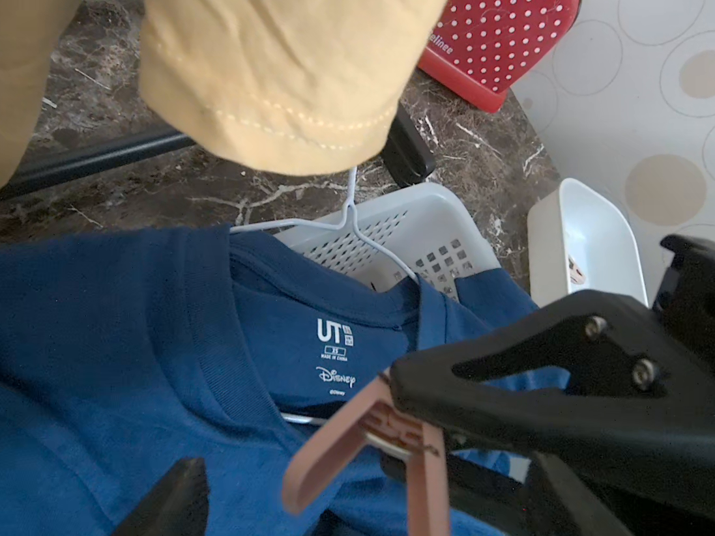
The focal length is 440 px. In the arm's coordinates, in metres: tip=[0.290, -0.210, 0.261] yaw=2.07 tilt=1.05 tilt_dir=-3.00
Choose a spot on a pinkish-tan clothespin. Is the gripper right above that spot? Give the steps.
Pinkish-tan clothespin: at (335, 449)
Going straight down, the gripper lands at: (342, 481)
Error right in the image ≈ -0.002 m
Error up in the image ≈ 0.007 m
Image right, in the arm's axes = (cos(yaw), sin(yaw)) = (cos(2.07), sin(2.07)) = (-0.479, 0.878)
Image up, in the arm's axes = (-sin(yaw), cos(yaw)) = (-0.878, -0.479)
Move = error right * image right + error up * image up = -0.002 * (-0.479, 0.878) + 0.007 * (-0.878, -0.479) = (-0.005, -0.005) m
New position = tip + move = (0.290, -0.210) + (-0.005, -0.005) = (0.285, -0.215) m
Distance to move = sqrt((-0.005)^2 + (-0.005)^2) = 0.007 m
Lined up (within 0.02 m)? 0.007 < 0.02, so yes
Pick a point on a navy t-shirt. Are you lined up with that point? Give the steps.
Navy t-shirt: at (15, 385)
Going straight down, the gripper lands at: (342, 481)
Error right in the image ≈ -0.080 m
Error up in the image ≈ 0.031 m
Image right, in the arm's axes = (cos(yaw), sin(yaw)) = (cos(2.07), sin(2.07)) = (-0.479, 0.878)
Image up, in the arm's axes = (-sin(yaw), cos(yaw)) = (-0.878, -0.479)
Move = error right * image right + error up * image up = -0.080 * (-0.479, 0.878) + 0.031 * (-0.878, -0.479) = (0.011, -0.085) m
New position = tip + move = (0.290, -0.210) + (0.011, -0.085) = (0.301, -0.295) m
Distance to move = sqrt(0.011^2 + (-0.085)^2) = 0.086 m
Lined up (within 0.02 m)? 0.086 >= 0.02, so no
